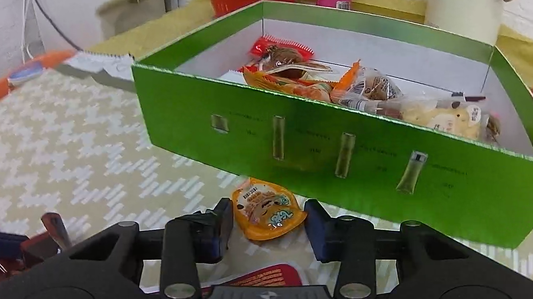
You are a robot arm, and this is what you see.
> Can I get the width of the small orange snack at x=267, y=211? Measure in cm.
3.1 cm
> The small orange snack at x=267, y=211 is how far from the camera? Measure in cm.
13.6 cm
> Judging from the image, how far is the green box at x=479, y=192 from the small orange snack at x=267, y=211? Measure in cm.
10.7 cm
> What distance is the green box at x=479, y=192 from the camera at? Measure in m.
0.121 m
